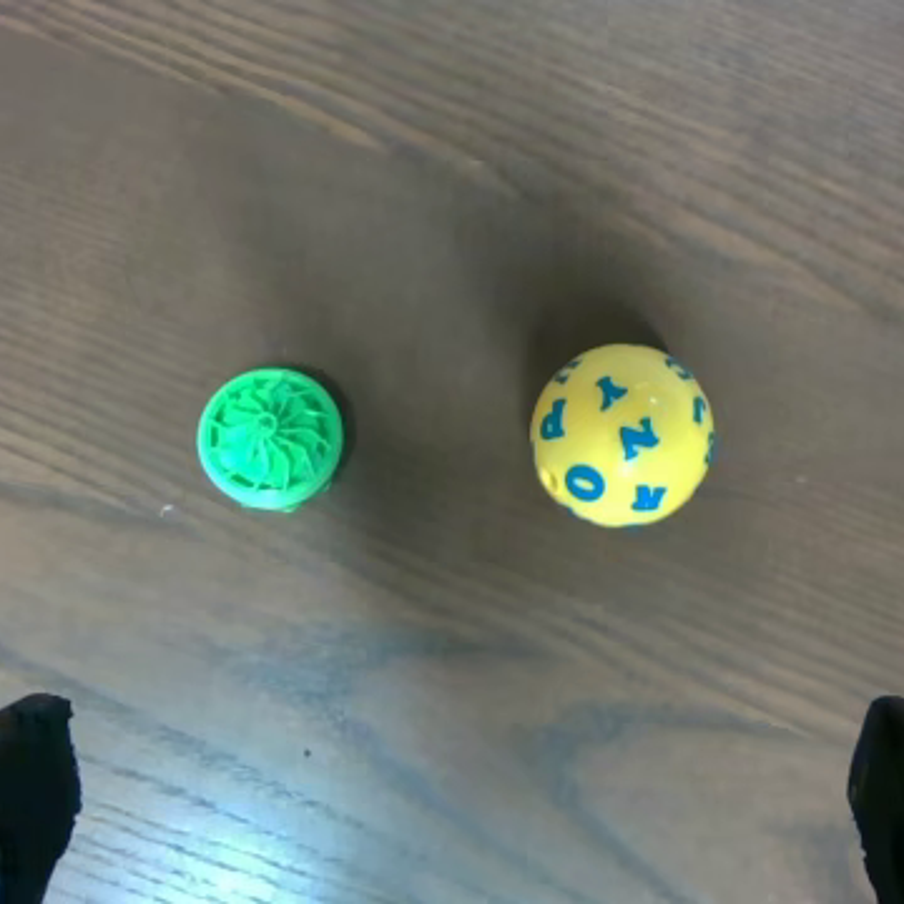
> Could you tell me the width of the green ridged toy at (272,440) (inches)? Tell me briefly.
Around 2.0 inches, I'd say.
> Determine the distance from the yellow ball at (624,423) to the green ridged toy at (272,440). Report lengths in inches. Tell me briefly.
They're about 4.8 inches apart.
> What gripper opening do I need for the yellow ball at (624,423) (inches)? Tell me briefly.
I'd estimate 2.5 inches.
> How far into the scene is the green ridged toy at (272,440), counting from the camera (inches)? Tell me briefly.
11.4 inches from the camera.
